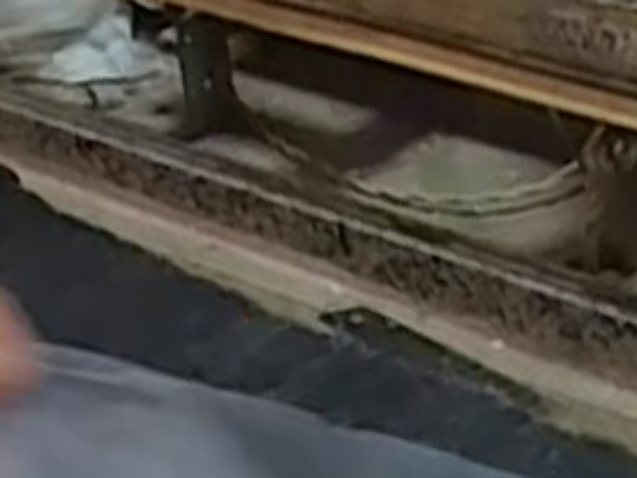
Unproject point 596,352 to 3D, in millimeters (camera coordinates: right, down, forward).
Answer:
(96, 39, 496)

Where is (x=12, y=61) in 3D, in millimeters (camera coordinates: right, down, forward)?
(-146, -86, 715)

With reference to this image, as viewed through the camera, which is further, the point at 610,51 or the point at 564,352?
the point at 564,352

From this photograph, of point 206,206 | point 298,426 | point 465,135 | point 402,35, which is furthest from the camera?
point 465,135

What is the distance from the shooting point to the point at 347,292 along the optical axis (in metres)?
0.559

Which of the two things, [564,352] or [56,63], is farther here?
[56,63]

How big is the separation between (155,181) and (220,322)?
8.5cm

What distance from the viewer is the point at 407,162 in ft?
2.117

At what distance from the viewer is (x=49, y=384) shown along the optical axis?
1.518 ft

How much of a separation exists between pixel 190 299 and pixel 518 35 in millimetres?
166

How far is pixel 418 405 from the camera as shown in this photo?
48.4 centimetres

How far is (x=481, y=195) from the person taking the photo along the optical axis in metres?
0.593

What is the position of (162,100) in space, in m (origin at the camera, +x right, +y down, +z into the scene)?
(-0.073, -0.066, 0.698)

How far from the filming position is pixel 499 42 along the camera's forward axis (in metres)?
0.484

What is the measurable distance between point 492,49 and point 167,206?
17.7 cm

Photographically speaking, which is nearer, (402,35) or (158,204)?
(402,35)

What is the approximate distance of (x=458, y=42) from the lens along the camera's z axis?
19.34 inches

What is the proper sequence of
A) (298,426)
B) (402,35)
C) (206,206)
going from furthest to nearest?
(206,206) → (402,35) → (298,426)

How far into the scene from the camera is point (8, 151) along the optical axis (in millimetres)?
656

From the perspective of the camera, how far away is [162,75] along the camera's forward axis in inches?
28.27

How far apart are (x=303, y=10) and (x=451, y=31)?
0.203ft

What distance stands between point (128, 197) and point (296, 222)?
0.293 feet

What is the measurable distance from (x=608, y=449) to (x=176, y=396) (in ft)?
0.452
